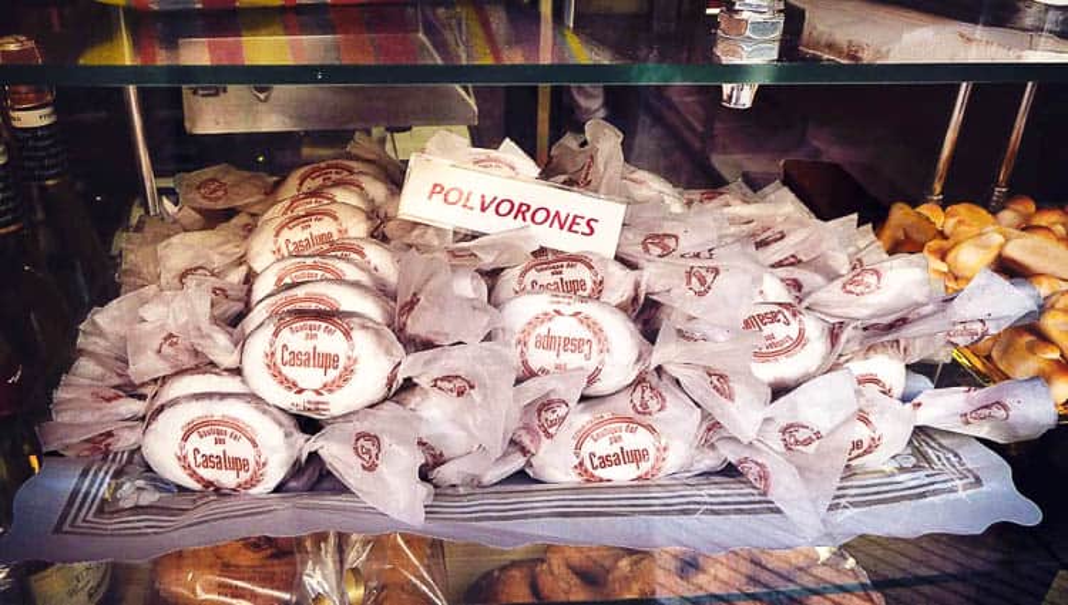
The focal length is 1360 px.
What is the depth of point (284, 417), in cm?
49.0
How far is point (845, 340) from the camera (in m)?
0.542
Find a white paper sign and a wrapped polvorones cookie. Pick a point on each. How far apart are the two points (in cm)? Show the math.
White paper sign: pixel (509, 205), depth ≈ 53.8 cm
Wrapped polvorones cookie: pixel (623, 436), depth ≈ 51.4 cm
Difference across the image ≈ 9.9 cm
Depth difference = 53.8 − 51.4 = 2.4 cm
Distance = √(difference across the image² + depth difference²) = √(9.9² + 2.4²) = 10.2 cm
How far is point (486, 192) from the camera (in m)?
0.538
